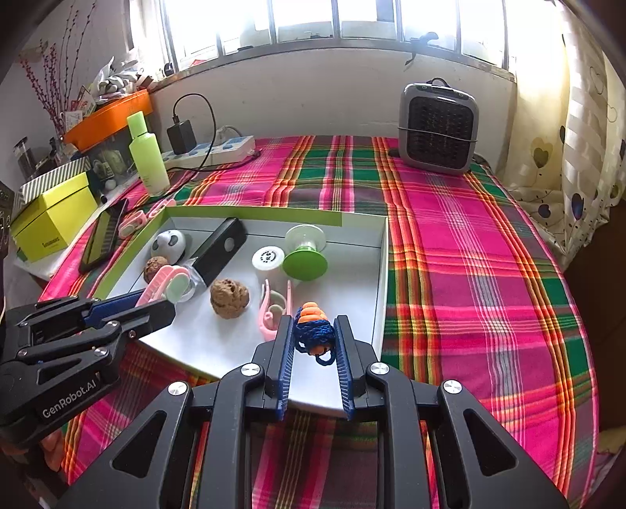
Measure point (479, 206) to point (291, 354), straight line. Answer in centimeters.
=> 29.5 centimeters
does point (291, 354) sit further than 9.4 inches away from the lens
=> no
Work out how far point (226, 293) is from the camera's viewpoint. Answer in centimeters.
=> 15.7 centimeters
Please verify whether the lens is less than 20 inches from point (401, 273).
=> yes
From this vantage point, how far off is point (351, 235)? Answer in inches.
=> 8.1 inches
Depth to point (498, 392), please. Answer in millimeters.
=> 109 millimeters
